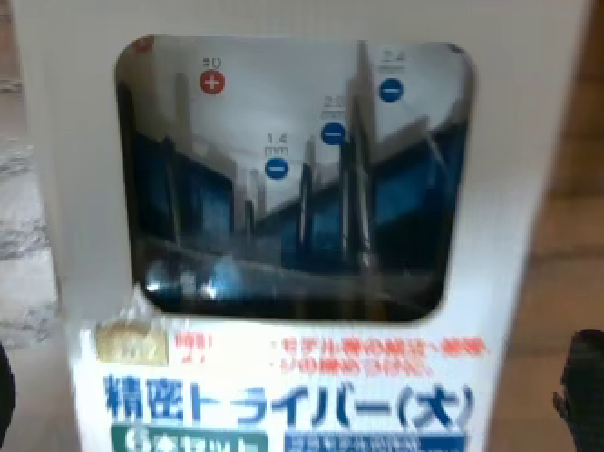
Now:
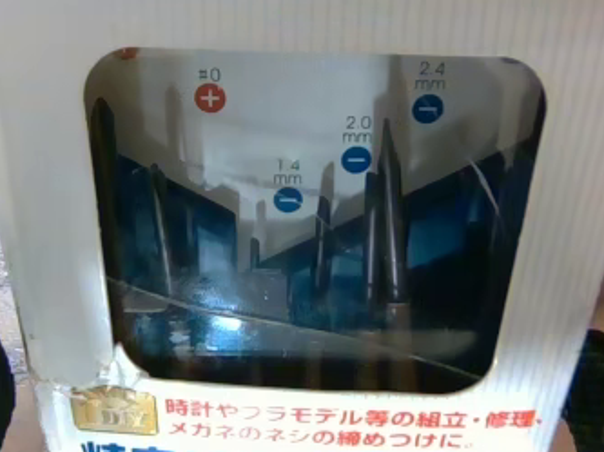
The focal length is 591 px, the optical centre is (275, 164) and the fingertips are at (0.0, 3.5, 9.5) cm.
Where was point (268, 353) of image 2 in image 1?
[261, 294]
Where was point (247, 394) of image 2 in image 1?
[244, 327]
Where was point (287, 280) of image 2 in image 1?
[276, 234]
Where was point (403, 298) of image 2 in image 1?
[373, 249]
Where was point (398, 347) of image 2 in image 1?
[369, 288]
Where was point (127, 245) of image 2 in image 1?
[143, 205]
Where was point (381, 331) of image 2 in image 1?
[355, 275]
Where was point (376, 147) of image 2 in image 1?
[349, 123]
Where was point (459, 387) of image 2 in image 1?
[418, 317]
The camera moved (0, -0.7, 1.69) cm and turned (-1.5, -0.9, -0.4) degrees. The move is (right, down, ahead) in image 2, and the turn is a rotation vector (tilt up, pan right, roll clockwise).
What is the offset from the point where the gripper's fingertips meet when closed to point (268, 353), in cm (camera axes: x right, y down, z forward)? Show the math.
Match in image 1: (261, 294)
Lens distortion: small
Without the rotation = (261, 294) rotated by (1.5, 0.9, 0.4) degrees = (269, 278)
Shift in y = 278 - 353 = -75 px
Pixels from centre = 278 - 164 = 114 px
Depth = (focal length * move down - pixels from centre * move ahead) / shift = (591 * (-0.7) - 114 * 1.69) / (-75) = (-413.7 - 192.66) / (-75) = -606.36 / (-75) = 8.1 cm
Right of the camera = (x - centre x) * depth / focal length = (268 - 275) * 8.1 / 591 = -0.1 cm
Down from the camera = (y - centre y) * depth / focal length = (353 - 164) * 8.1 / 591 = 2.6 cm
Offset = (right, down, depth) - fingertips = (-0.1, 2.6, 8.1) - (0.0, 3.5, 9.5) = (-0.1, -0.9, -1.4) cm
Would closing now pinch that exact spot? maybe
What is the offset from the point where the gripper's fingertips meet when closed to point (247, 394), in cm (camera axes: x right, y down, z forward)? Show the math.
Match in image 1: (244, 327)
Lens distortion: small
Without the rotation = (244, 327) rotated by (1.5, 0.9, 0.4) degrees = (252, 310)
Shift in y = 310 - 394 = -84 px
Pixels from centre = 310 - 164 = 146 px
Depth = (focal length * move down - pixels from centre * move ahead) / shift = (591 * (-0.7) - 146 * 1.69) / (-84) = (-413.7 - 246.74) / (-84) = -660.44 / (-84) = 7.9 cm
Right of the camera = (x - centre x) * depth / focal length = (247 - 275) * 7.9 / 591 = -0.4 cm
Down from the camera = (y - centre y) * depth / focal length = (394 - 164) * 7.9 / 591 = 3.1 cm
Offset = (right, down, depth) - fingertips = (-0.4, 3.1, 7.9) - (0.0, 3.5, 9.5) = (-0.4, -0.4, -1.6) cm
Would closing now pinch that exact spot? maybe
